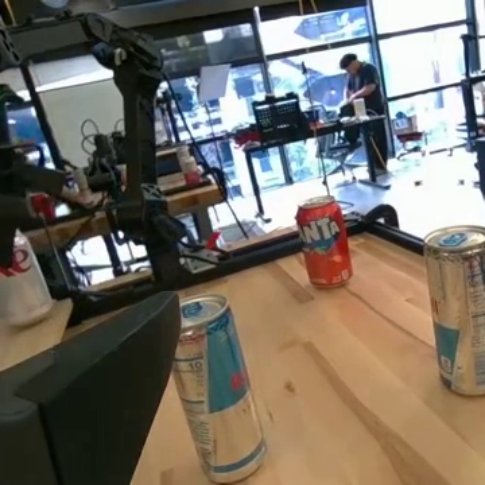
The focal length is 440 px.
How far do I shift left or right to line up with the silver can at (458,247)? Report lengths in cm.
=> Right 10.4 centimetres
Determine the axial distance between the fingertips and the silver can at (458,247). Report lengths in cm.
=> 20.9 centimetres
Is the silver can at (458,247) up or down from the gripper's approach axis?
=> Down
